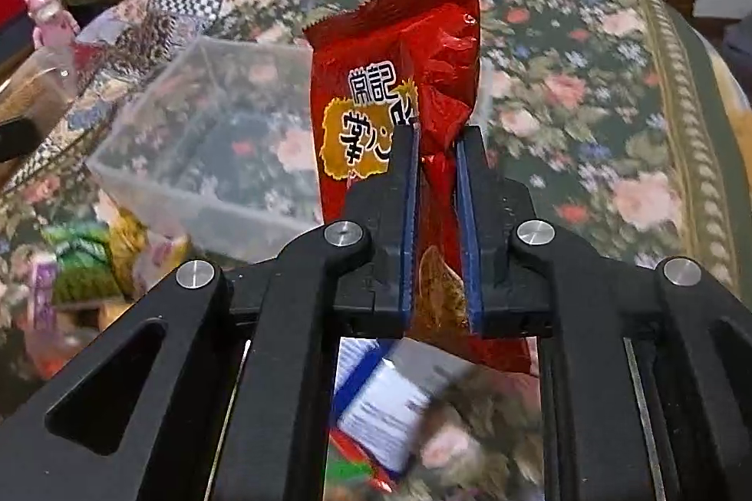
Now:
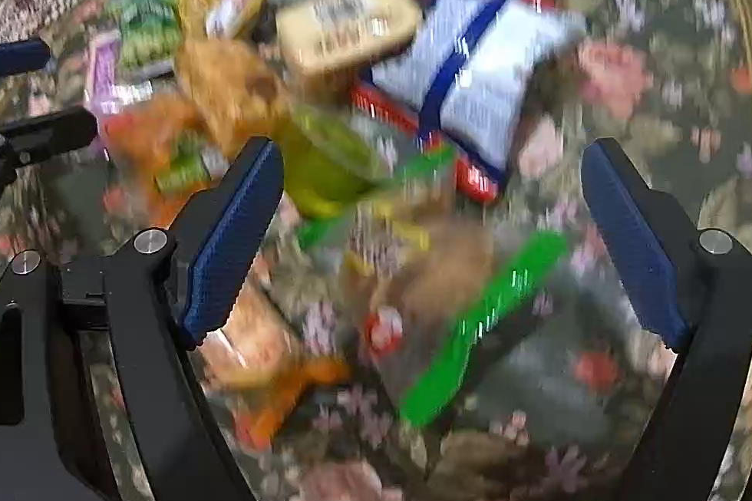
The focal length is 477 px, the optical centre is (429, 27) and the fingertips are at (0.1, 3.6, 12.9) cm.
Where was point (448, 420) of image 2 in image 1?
out of view
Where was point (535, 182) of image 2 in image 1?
[437, 473]
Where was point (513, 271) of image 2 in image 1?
out of view
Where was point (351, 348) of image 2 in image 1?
out of view
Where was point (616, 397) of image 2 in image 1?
out of view
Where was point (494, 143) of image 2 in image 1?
[390, 457]
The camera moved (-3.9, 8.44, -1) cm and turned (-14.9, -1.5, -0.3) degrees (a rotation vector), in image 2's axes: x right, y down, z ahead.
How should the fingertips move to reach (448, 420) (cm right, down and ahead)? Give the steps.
Same point in image 1: out of view, so can't triangulate
Depth ~ 12.2 cm
Right of the camera ~ 0.6 cm
Down from the camera ~ 13.5 cm
Offset = (right, down, depth) - fingertips = (0.6, 13.5, 12.2) - (0.1, 3.6, 12.9) = (0.5, 9.9, -0.7) cm
Would closing now pinch that exact spot? no
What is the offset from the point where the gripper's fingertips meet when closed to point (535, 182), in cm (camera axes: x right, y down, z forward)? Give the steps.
Same point in image 1: (437, 473)
Lens distortion: too large to triangulate
Depth ~ 19.3 cm
Right of the camera ~ 4.5 cm
Down from the camera ~ 6.7 cm
Offset = (right, down, depth) - fingertips = (4.5, 6.7, 19.3) - (0.1, 3.6, 12.9) = (4.4, 3.1, 6.4) cm
Would closing now pinch that exact spot? no
